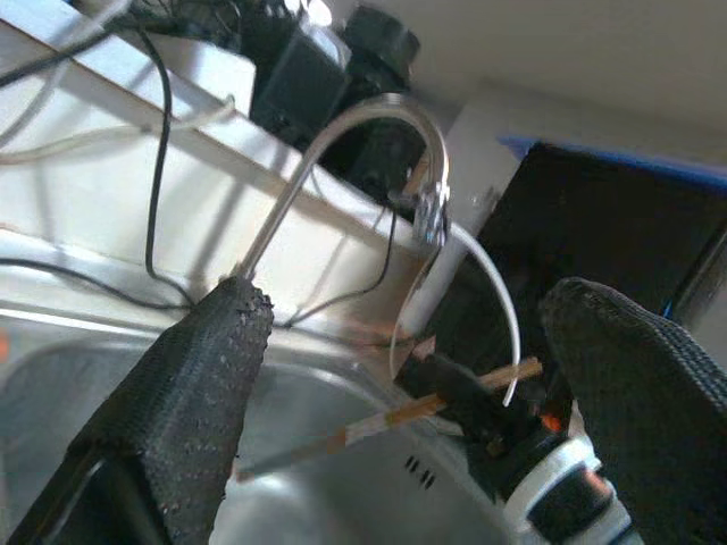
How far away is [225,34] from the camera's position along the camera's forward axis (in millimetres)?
450

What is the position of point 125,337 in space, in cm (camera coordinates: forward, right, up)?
(43.3, -22.6, -6.0)

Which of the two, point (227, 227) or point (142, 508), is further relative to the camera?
point (227, 227)

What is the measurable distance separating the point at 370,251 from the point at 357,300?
0.09 m

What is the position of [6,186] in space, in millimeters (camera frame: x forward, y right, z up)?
(404, -317, 78)

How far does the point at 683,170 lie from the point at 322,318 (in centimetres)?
54.7

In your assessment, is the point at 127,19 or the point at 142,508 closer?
the point at 142,508

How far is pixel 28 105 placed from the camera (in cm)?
37.7

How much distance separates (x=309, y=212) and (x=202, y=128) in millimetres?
205

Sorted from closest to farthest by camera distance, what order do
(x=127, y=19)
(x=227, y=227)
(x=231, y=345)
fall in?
(x=231, y=345) < (x=127, y=19) < (x=227, y=227)

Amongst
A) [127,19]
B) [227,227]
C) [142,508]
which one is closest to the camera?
[142,508]

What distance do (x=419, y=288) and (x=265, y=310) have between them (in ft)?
2.20

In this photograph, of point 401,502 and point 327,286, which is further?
point 327,286

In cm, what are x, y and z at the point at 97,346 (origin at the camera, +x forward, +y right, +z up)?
(40.3, -23.6, -6.4)

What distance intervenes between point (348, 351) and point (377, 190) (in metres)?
0.27

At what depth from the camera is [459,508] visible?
0.54 m

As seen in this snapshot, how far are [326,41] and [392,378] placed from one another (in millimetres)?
513

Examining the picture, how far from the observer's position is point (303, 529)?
585mm

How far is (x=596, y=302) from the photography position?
0.287 ft

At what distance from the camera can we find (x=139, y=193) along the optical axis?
47.8 centimetres

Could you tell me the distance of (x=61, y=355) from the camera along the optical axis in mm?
372

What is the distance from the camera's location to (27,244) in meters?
0.43

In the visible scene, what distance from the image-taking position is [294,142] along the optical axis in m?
0.64
